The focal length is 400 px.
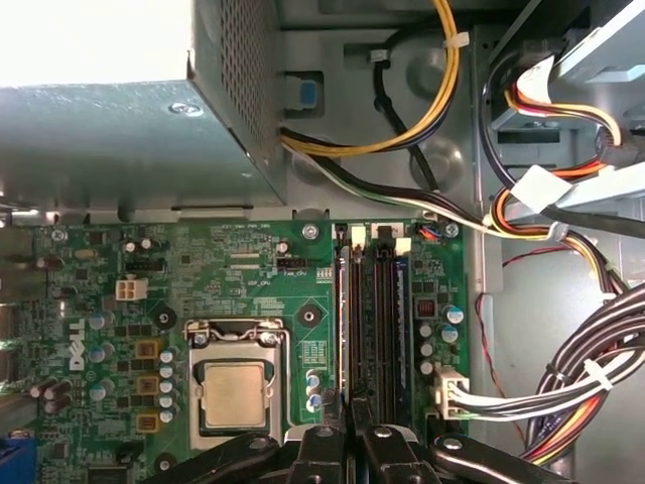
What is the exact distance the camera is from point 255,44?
131mm

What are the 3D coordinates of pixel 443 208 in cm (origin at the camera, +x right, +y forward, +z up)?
(6.2, 20.1, 2.0)

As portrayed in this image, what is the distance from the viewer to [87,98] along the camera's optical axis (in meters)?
0.074

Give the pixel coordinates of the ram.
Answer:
[344,323]

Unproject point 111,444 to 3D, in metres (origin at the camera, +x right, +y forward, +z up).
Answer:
(-0.109, 0.204, -0.102)

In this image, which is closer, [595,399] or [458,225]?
[595,399]

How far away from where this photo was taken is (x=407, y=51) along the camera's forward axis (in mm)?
222

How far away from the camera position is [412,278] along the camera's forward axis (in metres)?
0.207

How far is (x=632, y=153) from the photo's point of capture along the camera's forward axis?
128 mm

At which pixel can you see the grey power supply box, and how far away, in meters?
[130, 141], 0.101 meters

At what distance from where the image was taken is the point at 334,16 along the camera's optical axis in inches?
8.43

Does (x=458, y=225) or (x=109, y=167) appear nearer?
(x=109, y=167)

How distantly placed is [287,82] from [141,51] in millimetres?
166

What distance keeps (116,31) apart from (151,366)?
0.579 feet

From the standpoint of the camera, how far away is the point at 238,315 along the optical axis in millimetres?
207

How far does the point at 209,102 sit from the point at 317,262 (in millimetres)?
136

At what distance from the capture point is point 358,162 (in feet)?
0.719

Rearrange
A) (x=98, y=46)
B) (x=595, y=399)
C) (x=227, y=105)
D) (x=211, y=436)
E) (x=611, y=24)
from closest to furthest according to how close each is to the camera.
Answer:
(x=98, y=46) → (x=227, y=105) → (x=611, y=24) → (x=595, y=399) → (x=211, y=436)
